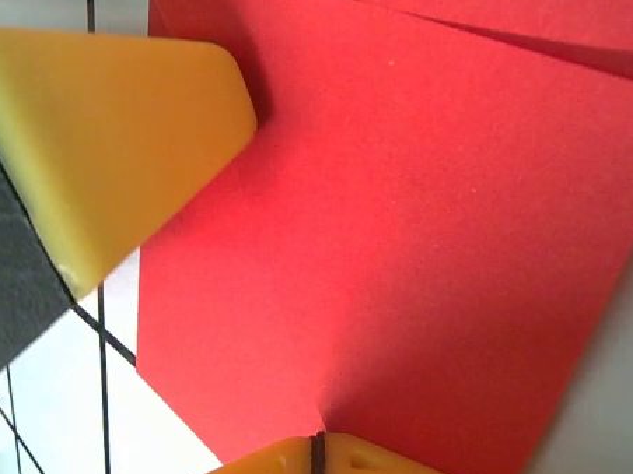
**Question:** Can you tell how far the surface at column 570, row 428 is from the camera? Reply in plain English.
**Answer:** The camera is 0.064 m from the surface at column 570, row 428.

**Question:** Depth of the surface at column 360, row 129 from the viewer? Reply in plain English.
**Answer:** I'd estimate 0.079 m.

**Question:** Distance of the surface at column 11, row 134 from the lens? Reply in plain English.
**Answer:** Approximately 0.064 m.

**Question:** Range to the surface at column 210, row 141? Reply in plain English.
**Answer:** Close to 0.083 m.

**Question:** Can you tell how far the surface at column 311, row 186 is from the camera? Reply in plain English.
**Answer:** It's roughly 0.088 m from the lens.

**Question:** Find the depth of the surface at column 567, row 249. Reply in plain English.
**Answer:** About 0.061 m.

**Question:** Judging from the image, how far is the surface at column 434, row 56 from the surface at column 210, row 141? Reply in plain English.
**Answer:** I'd say 0.034 m.

